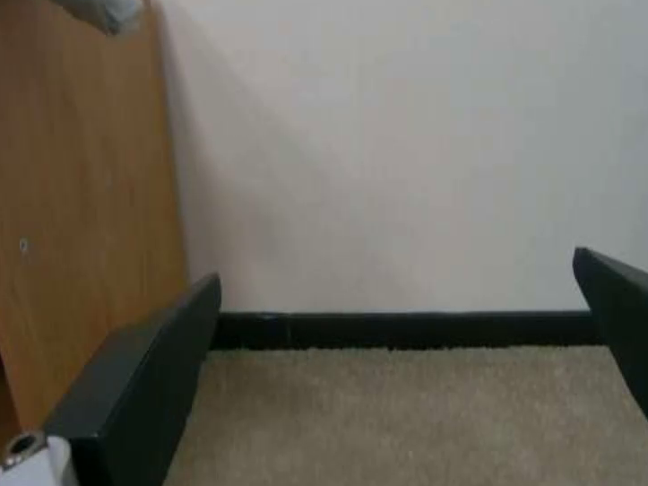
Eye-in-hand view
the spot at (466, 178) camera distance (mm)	620
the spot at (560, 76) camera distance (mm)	562
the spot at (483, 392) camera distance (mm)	636
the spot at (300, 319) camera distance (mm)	715
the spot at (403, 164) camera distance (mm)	621
